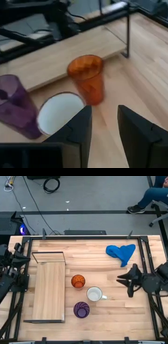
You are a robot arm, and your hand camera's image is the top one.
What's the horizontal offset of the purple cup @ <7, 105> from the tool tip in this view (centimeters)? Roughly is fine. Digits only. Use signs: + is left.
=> 16
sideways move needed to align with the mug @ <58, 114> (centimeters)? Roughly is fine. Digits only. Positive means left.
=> 7
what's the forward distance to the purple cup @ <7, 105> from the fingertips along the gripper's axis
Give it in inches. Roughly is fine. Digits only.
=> 6
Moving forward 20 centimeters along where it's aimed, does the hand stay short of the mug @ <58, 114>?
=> No.
